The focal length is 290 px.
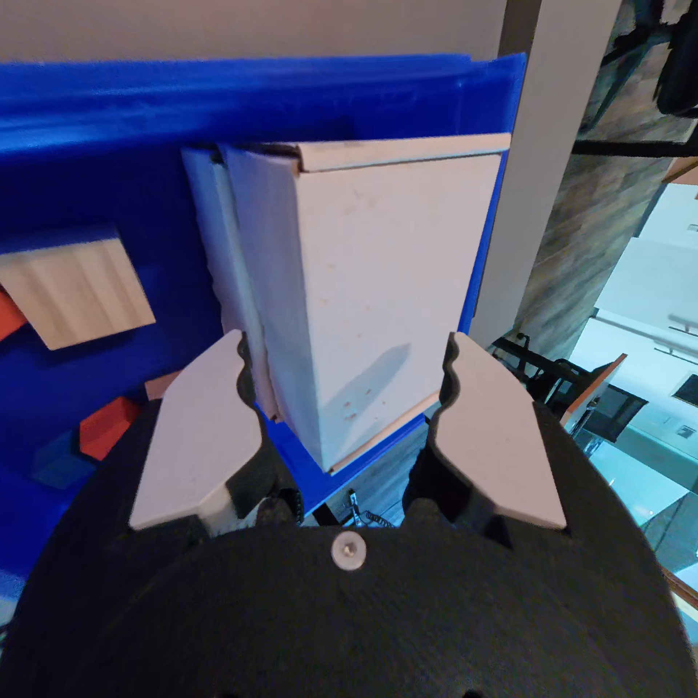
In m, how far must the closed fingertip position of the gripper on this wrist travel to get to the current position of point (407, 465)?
2.886

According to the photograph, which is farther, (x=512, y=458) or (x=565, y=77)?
(x=565, y=77)

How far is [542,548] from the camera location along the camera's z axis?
5.4 cm

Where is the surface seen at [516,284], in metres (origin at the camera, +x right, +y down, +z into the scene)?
(0.268, -0.103, 0.468)

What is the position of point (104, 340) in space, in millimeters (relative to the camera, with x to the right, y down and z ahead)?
(-137, -5, 164)

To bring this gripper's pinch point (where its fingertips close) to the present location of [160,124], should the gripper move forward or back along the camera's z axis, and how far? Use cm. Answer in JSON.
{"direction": "back", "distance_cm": 5.7}

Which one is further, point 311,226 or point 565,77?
point 565,77

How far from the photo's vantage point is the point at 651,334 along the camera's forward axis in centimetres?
364.7

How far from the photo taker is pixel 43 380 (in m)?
0.157

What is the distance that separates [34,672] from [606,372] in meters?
2.457

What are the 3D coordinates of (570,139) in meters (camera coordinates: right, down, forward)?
(0.273, -0.257, 0.360)

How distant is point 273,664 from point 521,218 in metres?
0.464

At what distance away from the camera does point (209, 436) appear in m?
0.075

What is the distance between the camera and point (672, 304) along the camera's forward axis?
3.352 m

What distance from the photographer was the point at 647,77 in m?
1.858

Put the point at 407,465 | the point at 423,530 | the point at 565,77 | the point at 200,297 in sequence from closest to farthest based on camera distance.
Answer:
the point at 423,530, the point at 200,297, the point at 565,77, the point at 407,465

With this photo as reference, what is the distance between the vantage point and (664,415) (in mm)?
3930

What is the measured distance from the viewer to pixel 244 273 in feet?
0.448

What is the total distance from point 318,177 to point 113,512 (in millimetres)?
93

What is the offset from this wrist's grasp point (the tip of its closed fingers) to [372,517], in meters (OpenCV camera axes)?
(0.206, 1.482, 2.423)

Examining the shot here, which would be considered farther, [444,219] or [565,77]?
[565,77]

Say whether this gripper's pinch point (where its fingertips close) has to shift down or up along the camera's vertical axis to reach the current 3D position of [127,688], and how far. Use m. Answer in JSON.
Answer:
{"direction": "down", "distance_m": 0.051}

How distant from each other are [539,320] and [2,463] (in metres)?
3.448

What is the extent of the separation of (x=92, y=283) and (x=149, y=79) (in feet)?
0.289

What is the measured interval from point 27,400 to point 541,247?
8.657 feet

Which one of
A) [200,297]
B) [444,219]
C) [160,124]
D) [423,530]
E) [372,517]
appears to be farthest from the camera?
[372,517]

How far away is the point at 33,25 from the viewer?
0.106 metres
